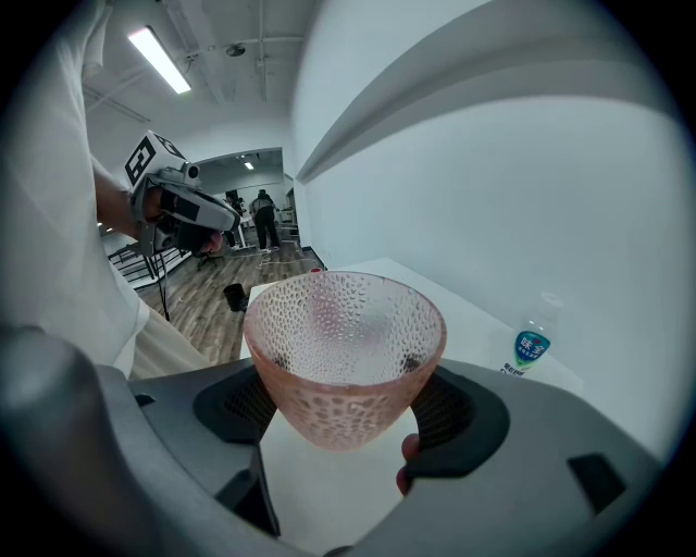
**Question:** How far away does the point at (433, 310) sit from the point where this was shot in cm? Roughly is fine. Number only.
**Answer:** 7

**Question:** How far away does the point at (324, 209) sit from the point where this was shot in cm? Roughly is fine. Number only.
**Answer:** 192

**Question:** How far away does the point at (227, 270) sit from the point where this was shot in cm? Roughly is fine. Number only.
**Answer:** 288

